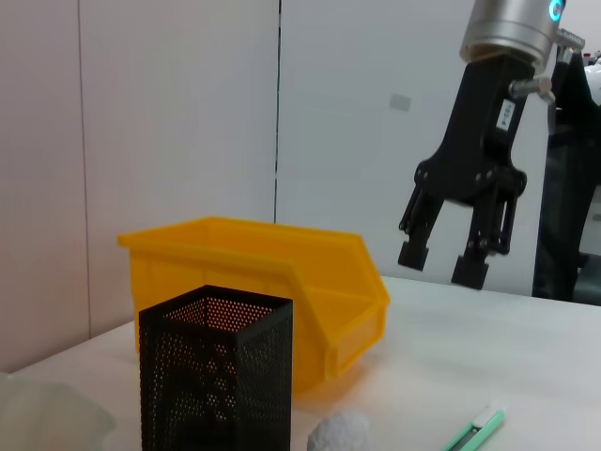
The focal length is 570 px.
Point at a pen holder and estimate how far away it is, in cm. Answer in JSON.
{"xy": [216, 345], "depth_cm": 32.0}
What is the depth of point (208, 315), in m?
0.403
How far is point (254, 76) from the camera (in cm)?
83.2
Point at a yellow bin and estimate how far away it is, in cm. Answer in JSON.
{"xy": [317, 268], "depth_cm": 56.4}
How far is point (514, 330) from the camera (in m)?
0.647
